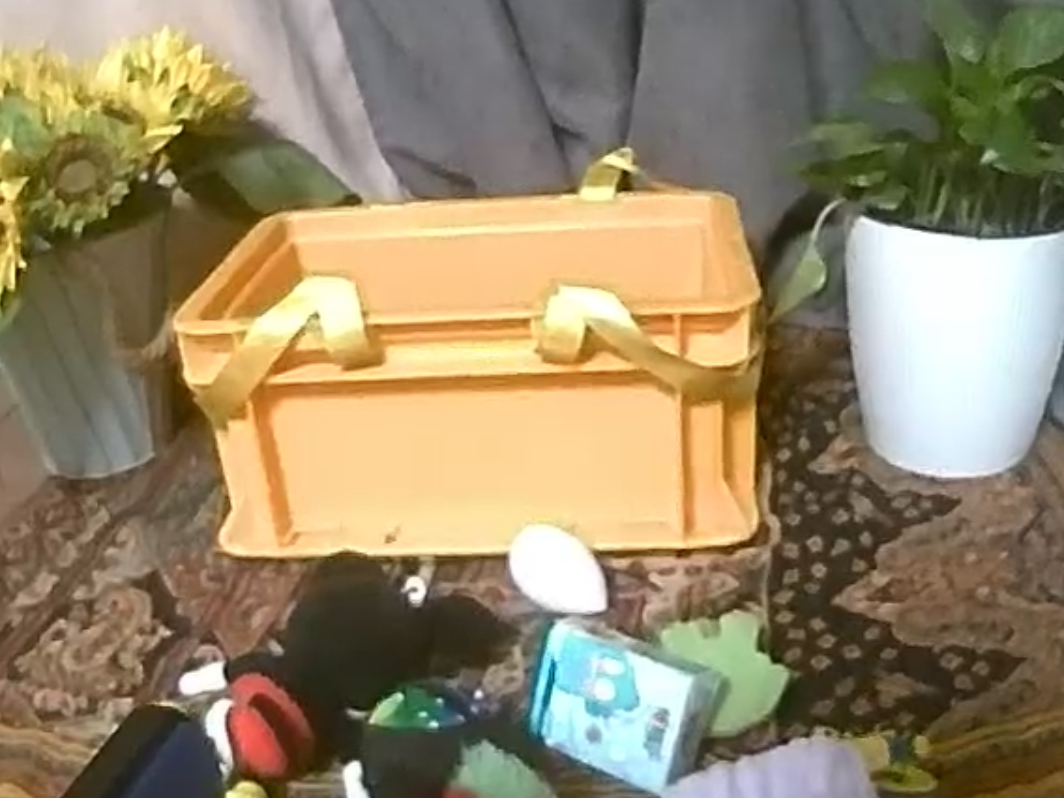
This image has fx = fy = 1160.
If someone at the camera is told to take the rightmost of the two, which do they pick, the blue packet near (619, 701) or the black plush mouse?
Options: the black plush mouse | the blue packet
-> the blue packet
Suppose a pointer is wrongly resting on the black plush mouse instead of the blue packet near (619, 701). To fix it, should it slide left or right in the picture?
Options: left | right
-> right
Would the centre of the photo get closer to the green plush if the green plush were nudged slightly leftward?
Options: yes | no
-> yes
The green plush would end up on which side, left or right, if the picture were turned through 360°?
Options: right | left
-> right
